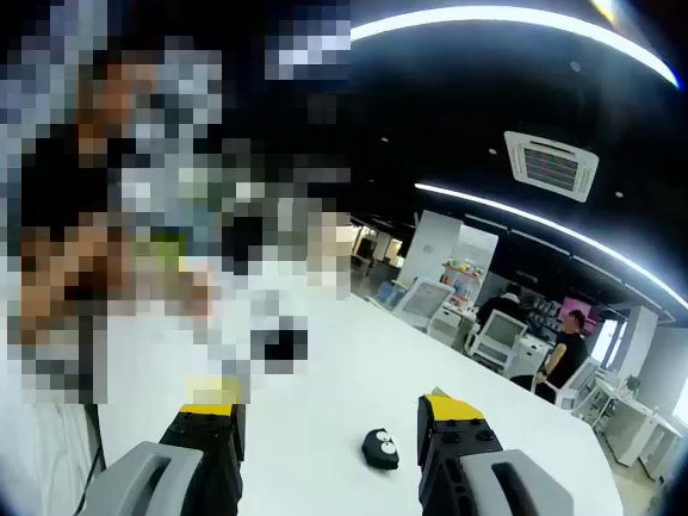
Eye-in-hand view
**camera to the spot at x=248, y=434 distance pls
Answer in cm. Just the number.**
24.7

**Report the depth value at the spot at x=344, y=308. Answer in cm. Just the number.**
106.6

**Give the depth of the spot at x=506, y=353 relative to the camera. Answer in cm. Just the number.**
206.3

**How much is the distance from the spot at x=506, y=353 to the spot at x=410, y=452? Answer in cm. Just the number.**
244.8

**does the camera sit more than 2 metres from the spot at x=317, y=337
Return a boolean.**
False

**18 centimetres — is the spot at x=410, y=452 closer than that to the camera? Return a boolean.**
False

